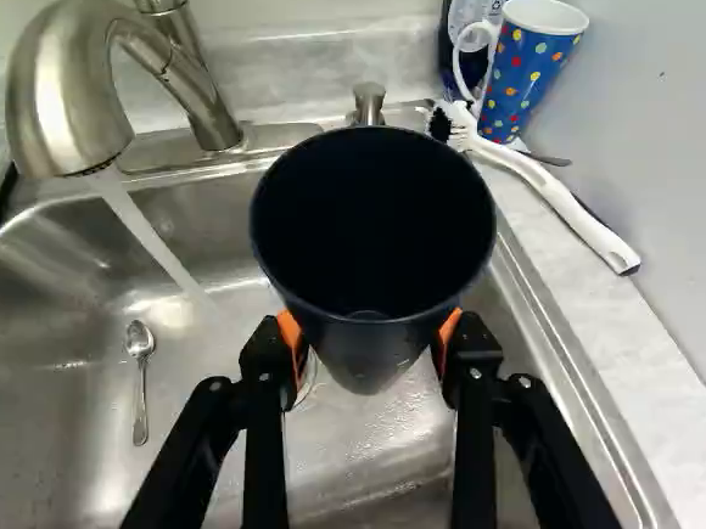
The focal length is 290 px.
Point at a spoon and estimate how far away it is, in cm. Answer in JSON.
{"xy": [140, 341], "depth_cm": 43.3}
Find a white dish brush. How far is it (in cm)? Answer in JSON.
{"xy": [450, 124], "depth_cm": 34.7}
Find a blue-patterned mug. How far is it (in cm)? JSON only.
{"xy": [541, 31], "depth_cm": 27.8}
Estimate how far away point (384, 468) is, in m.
0.37
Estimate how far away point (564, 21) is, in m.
0.30
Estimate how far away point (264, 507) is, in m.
0.08
